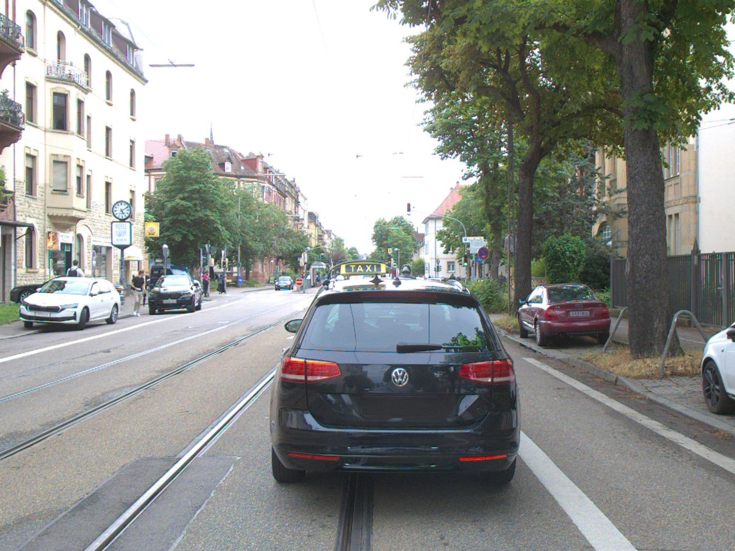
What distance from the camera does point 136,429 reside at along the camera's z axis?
25.5 feet

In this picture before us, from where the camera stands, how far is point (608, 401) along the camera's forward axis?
1002cm

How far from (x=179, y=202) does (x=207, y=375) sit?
63781 millimetres

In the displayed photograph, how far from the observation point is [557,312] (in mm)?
17819

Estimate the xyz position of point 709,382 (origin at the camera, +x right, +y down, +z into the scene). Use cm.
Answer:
(417, 124, 931)

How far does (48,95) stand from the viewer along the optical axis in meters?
41.3

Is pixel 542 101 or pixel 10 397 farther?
pixel 542 101

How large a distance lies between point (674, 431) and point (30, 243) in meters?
38.2

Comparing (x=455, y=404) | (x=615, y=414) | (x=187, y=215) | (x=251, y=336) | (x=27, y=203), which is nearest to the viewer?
(x=455, y=404)

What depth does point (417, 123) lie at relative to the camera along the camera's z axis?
3688 centimetres

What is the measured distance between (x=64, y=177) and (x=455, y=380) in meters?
41.1

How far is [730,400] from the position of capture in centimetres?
886

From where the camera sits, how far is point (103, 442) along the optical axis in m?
7.24

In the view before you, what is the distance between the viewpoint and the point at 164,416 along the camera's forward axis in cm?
848

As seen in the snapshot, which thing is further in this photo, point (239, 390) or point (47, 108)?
point (47, 108)

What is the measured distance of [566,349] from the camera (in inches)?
680

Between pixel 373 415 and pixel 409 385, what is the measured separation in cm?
29

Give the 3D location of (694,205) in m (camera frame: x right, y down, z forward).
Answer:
(15.43, -3.15, 35.98)

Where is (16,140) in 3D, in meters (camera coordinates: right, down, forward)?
(-16.17, -5.93, 36.41)

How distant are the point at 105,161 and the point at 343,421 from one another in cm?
4916

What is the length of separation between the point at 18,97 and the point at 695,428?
1478 inches

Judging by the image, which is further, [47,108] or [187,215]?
[187,215]

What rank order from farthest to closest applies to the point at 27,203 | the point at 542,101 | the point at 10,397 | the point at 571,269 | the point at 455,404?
1. the point at 27,203
2. the point at 571,269
3. the point at 542,101
4. the point at 10,397
5. the point at 455,404
